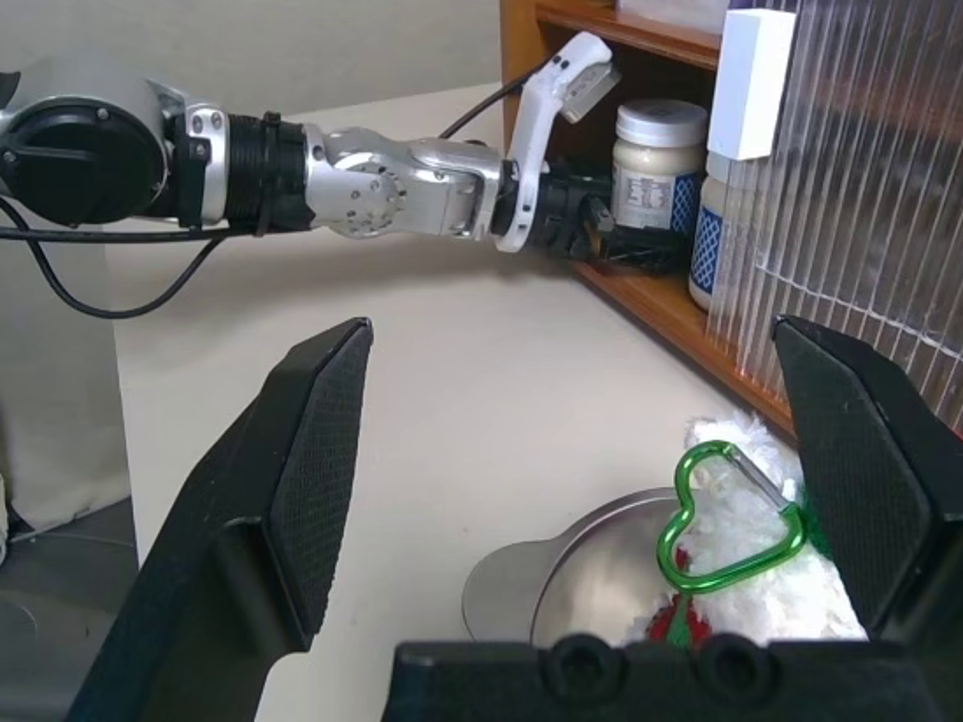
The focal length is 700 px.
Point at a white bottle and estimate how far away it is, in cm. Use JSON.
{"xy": [660, 148], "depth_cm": 37.1}
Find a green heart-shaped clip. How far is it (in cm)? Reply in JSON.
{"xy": [707, 582], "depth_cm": 19.2}
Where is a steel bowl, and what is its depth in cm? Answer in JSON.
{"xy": [590, 580], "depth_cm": 25.9}
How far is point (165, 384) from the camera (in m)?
0.368
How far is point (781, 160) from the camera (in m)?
0.286
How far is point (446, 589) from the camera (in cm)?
27.2
